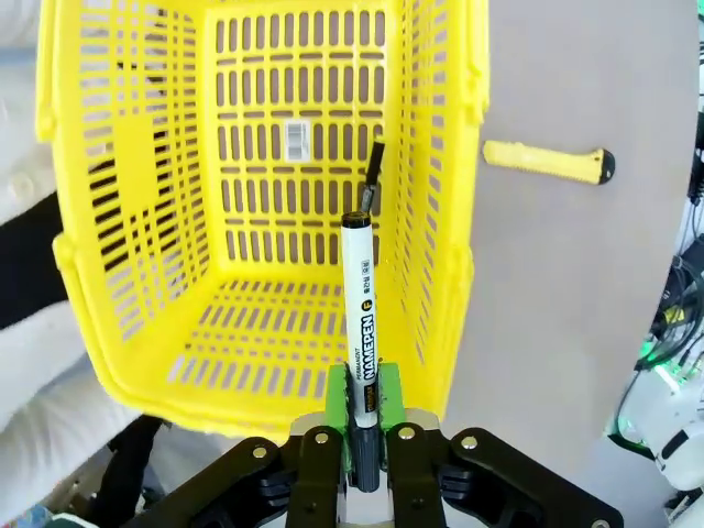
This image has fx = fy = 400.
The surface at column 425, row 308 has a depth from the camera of 10.5 in.
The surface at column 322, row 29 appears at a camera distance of 12.4 in.
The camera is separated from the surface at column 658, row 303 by 16.3 in.
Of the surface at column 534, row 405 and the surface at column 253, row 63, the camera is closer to the surface at column 253, row 63.
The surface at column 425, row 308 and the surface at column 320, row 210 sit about 6.9 in from each other.
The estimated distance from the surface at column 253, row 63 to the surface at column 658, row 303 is 21.8 in.
